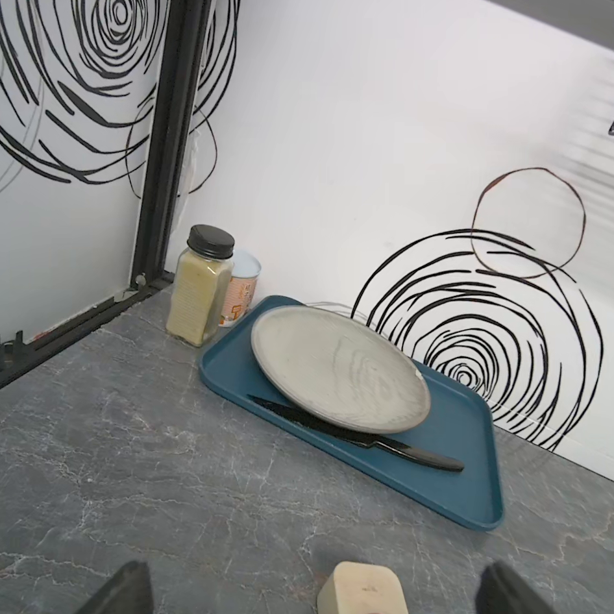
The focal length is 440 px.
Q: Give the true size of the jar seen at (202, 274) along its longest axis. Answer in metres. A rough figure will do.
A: around 0.11 m
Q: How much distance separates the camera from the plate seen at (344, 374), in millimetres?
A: Looks like 474 mm.
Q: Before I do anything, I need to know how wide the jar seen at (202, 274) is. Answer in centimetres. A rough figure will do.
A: About 5 cm, judging by the image.
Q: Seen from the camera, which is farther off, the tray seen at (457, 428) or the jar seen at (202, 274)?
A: The tray, it's more distant.
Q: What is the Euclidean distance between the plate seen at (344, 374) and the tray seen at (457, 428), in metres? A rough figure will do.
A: Around 0.14 m.
